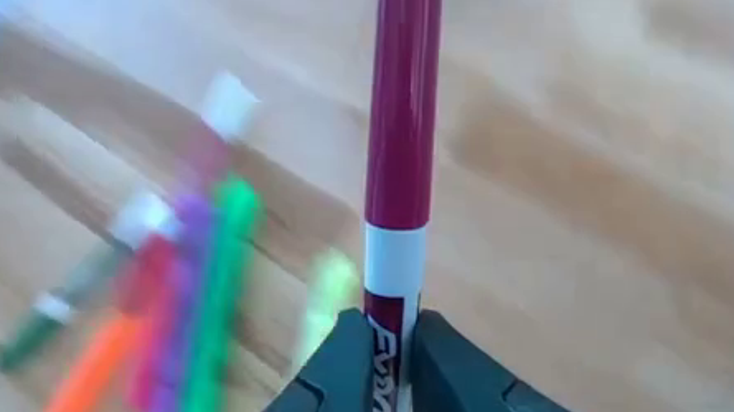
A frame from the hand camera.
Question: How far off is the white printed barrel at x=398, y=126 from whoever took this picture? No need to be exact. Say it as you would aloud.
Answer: Nine centimetres

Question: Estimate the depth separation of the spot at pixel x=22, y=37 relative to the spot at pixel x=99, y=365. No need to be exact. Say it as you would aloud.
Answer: Six centimetres

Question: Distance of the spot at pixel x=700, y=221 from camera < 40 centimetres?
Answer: Yes

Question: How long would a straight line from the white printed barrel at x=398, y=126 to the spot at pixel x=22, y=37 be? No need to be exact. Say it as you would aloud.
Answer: Thirty-five centimetres

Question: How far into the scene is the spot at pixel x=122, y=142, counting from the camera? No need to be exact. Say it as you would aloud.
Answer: Thirty-one centimetres

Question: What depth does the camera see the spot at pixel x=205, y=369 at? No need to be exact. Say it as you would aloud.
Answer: Twenty-five centimetres

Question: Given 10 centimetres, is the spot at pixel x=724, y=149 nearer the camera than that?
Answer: No

